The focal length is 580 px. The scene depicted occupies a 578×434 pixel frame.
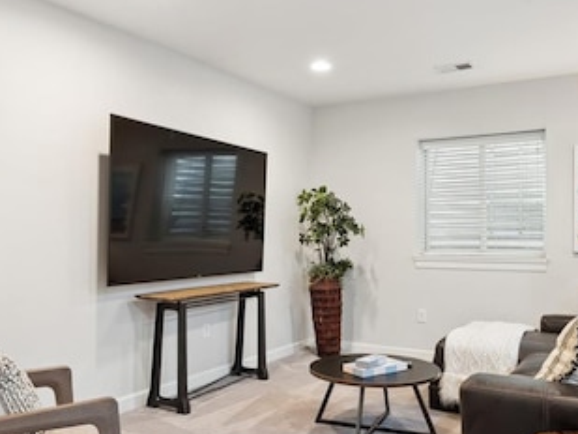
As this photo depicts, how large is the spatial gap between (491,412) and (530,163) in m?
3.37

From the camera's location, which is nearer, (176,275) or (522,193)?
(176,275)

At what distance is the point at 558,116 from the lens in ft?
16.5

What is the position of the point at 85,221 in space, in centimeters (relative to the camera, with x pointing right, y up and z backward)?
(-129, -3, -364)

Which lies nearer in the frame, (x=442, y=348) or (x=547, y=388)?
(x=547, y=388)

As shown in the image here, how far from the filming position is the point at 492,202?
537cm

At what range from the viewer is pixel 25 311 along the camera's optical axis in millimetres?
3259

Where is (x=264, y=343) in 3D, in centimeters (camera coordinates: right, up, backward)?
(-21, -107, -489)

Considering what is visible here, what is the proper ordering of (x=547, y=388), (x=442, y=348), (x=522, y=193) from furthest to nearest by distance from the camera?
(x=522, y=193), (x=442, y=348), (x=547, y=388)

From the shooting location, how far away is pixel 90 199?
12.1 feet

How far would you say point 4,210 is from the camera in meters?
3.18

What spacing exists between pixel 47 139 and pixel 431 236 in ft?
12.0

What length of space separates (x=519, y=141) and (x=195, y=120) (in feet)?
9.44

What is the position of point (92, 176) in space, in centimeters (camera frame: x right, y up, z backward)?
(-126, 25, -369)

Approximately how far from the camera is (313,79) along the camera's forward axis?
5148mm

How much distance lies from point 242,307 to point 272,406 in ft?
3.19

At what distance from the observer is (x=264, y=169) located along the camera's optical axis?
5.13 meters

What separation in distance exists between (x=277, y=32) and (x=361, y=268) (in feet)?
8.89

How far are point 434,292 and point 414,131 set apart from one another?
5.10ft

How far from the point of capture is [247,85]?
523 cm

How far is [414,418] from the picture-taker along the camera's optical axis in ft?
12.5

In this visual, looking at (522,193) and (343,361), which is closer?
(343,361)

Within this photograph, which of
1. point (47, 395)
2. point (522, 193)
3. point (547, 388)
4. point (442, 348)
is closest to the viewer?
point (547, 388)
